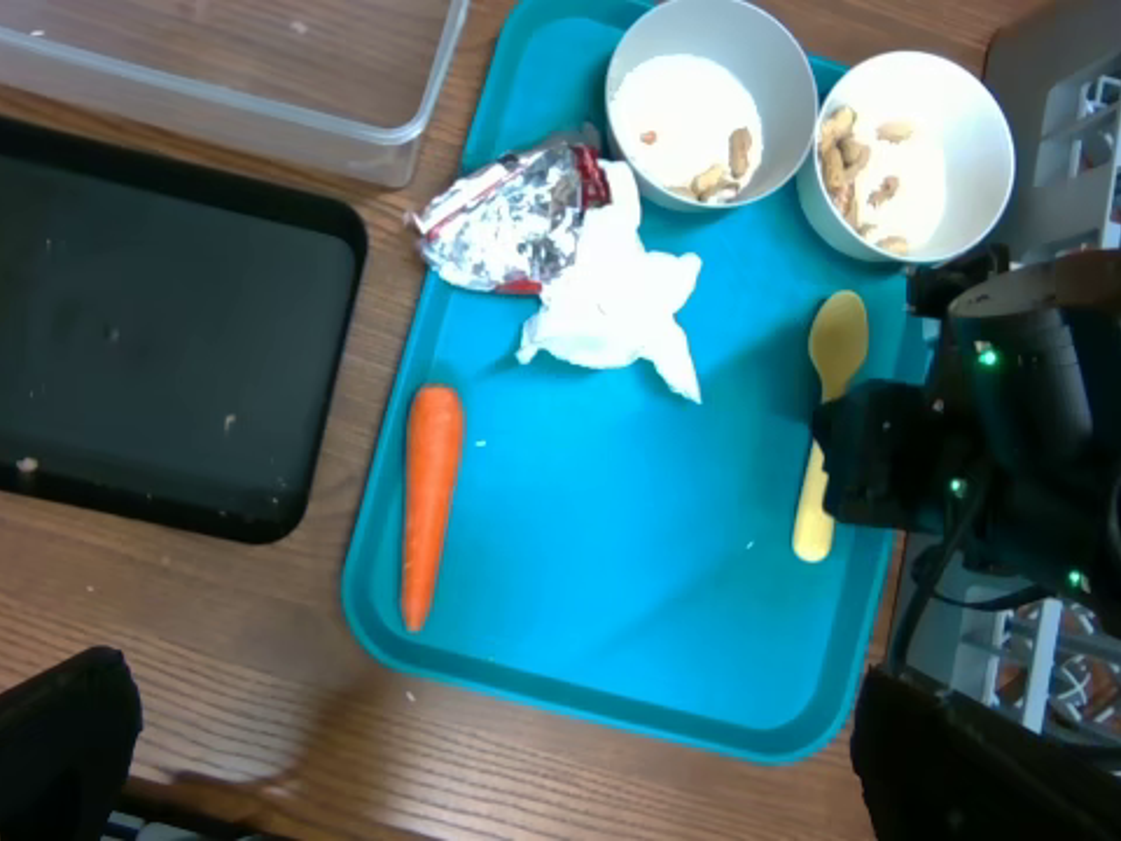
### Considering true physical size, which is larger: the foil wrapper or the black tray at (x=66, y=328)? Format: JSON
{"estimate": "black tray"}

### In the frame, is the teal tray at (x=638, y=615) to the right or to the left of the black tray at (x=66, y=328)? Format: JSON
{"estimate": "right"}

### Someone wants to drag the foil wrapper to the black tray at (x=66, y=328). Do they drag it right or left in the picture? Format: JSON
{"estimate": "left"}

### Down or up in the picture: which way must the black tray at (x=66, y=328) go to end up at the teal tray at (x=638, y=615)? Format: JSON
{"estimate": "down"}

